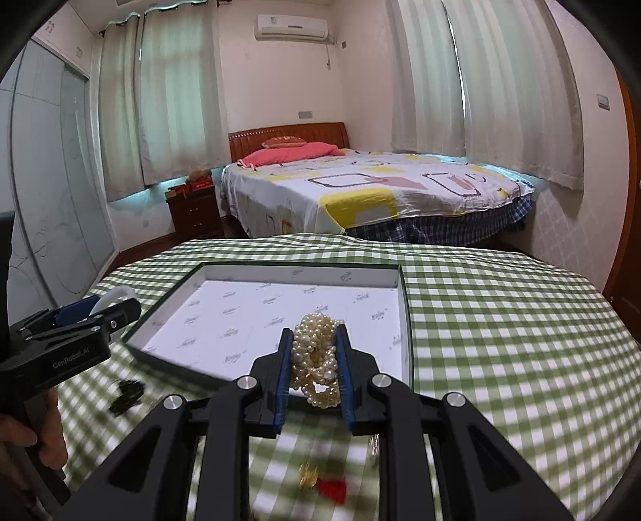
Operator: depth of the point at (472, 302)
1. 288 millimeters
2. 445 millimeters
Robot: 1. 288 millimeters
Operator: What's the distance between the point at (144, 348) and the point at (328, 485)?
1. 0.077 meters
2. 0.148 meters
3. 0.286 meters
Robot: 3. 0.286 meters
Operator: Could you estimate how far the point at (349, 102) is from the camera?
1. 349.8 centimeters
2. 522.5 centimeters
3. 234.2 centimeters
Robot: 3. 234.2 centimeters
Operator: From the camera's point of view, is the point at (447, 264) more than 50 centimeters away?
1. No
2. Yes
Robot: 1. No
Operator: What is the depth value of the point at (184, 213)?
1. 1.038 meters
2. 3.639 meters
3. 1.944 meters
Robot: 3. 1.944 meters
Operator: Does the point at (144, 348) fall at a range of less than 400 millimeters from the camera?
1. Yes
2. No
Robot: 1. Yes
